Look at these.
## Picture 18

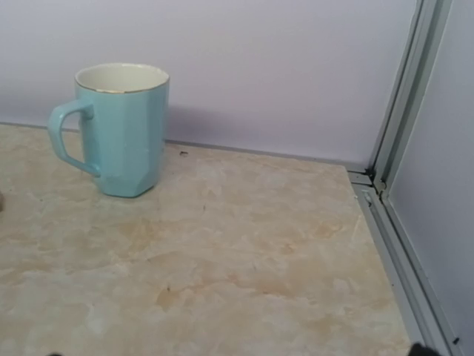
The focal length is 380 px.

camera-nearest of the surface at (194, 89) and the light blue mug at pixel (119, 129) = the light blue mug at pixel (119, 129)
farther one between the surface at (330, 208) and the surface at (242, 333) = the surface at (330, 208)
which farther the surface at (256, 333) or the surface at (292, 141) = the surface at (292, 141)
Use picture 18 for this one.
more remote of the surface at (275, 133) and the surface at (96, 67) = the surface at (275, 133)
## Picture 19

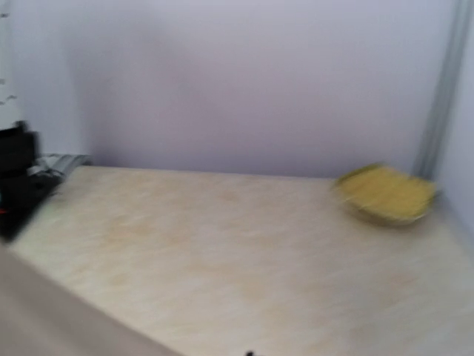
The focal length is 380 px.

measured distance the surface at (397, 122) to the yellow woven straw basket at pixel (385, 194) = 18.1cm
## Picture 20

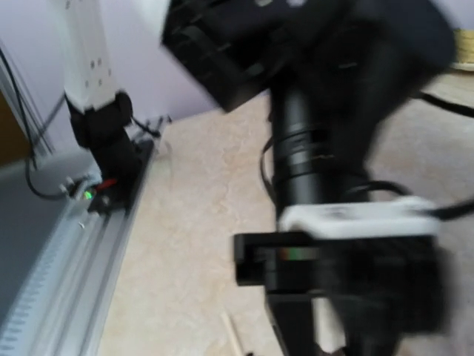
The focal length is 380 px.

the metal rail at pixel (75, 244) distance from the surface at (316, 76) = 39.4cm
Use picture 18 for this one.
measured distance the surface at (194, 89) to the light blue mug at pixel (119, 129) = 18.0cm
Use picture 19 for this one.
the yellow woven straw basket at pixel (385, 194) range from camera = 66.8cm
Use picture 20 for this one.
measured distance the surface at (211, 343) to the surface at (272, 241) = 16.4cm
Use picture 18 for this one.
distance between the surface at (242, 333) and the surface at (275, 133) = 29.7cm
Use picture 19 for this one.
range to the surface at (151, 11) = 64.4cm
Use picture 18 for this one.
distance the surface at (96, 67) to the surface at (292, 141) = 26.5cm
